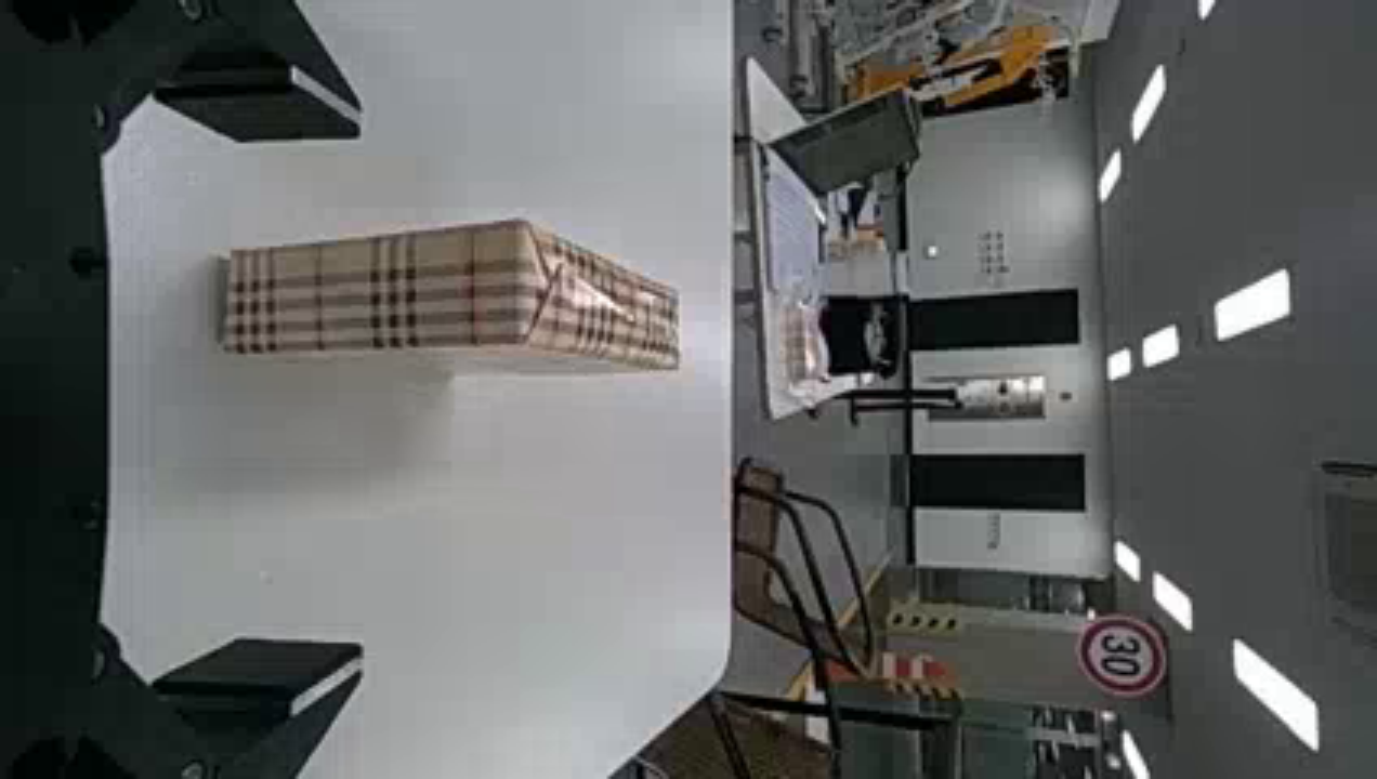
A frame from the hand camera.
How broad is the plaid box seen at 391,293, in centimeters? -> 3.0 cm
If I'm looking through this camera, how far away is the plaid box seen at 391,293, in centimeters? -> 18.4 cm
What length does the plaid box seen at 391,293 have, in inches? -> 5.5 in
